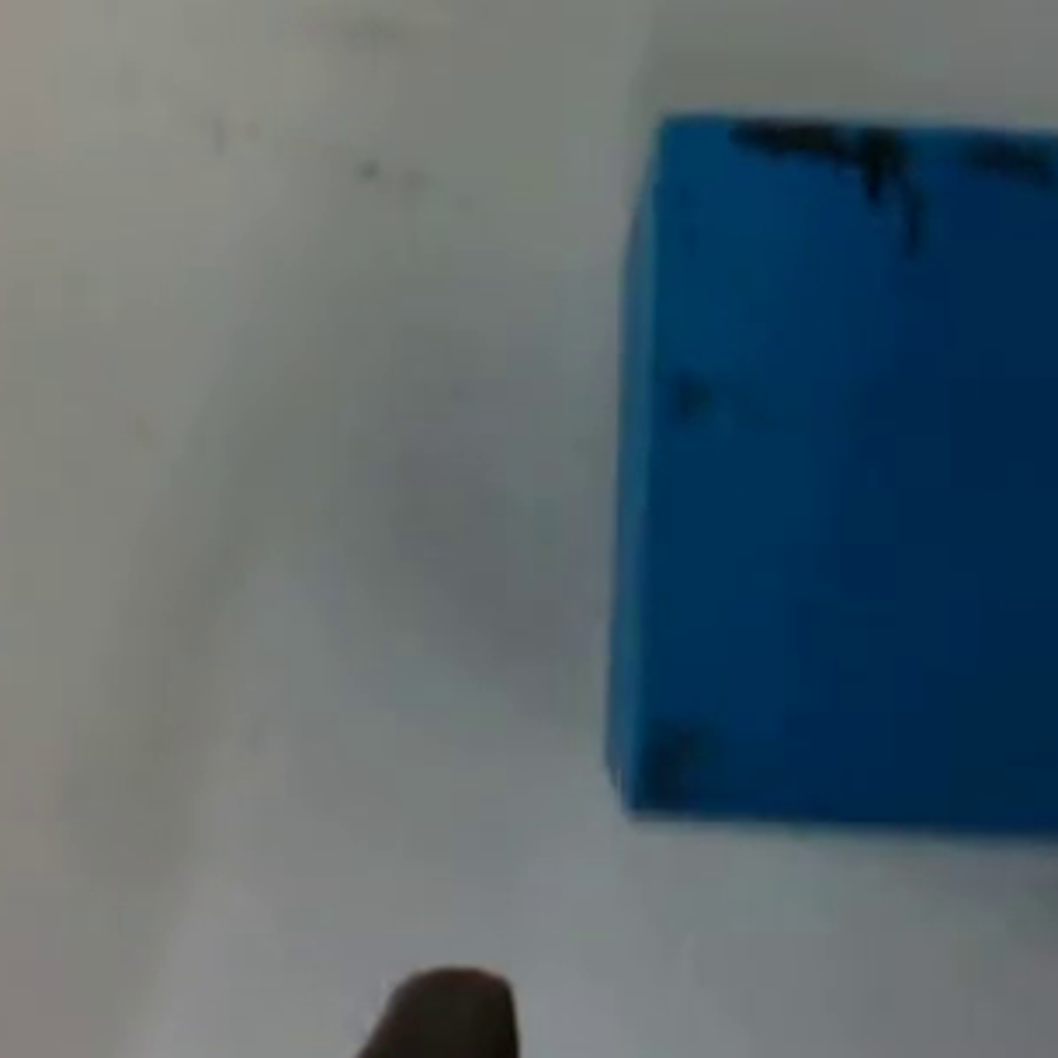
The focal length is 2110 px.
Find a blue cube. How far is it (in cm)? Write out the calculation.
Location: (983, 487)
Endpoints: (966, 835), (999, 132)
Span in pixels = √((999 - 966)² + (835 - 132)²) = 704 px
Physical span ≈ 5.1 cm
Distance = focal length × physical span / span in pixels = 2110 × 5.1 / 704 = 15.3 cm
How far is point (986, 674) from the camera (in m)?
0.15
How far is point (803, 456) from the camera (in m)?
0.15
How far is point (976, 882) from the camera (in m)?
0.20
